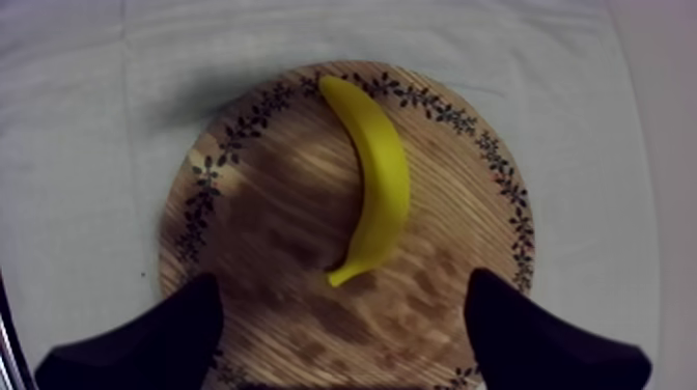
Comparing how far the banana at <379, 176> and point <449, 61> are from the camera, the farther is point <449, 61>.
Point <141, 183> lies at roughly twenty-six centimetres from the camera.
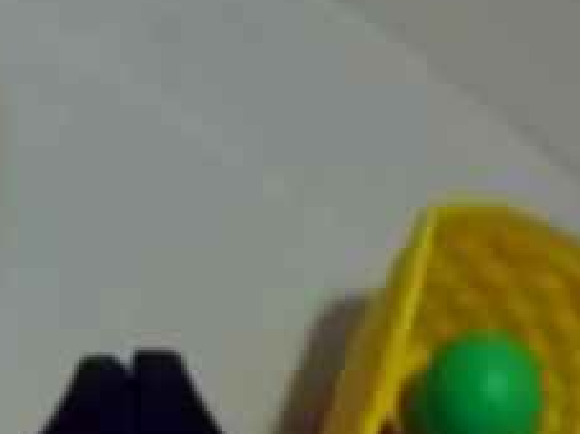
Comparing how far point <407, 21> and point <502, 335> are from the camera, the farther is point <407, 21>.
The green fruit at <476, 396> lies at roughly forty-five centimetres from the camera.
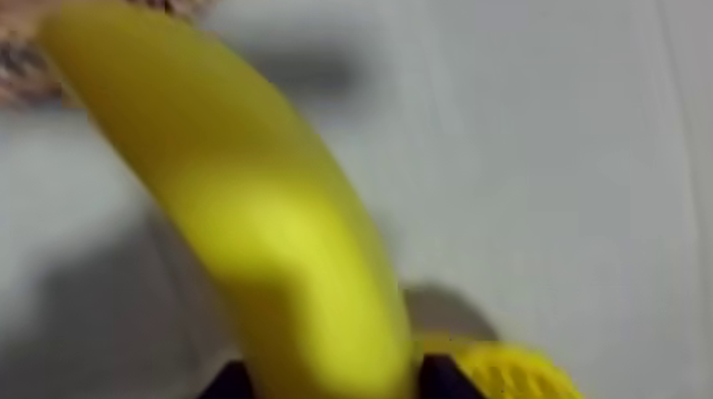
Comparing how far point <350, 125> and point <579, 107> are from the camera, the farther is point <579, 107>.
Point <558, 125> lies at roughly thirty-six centimetres from the camera.
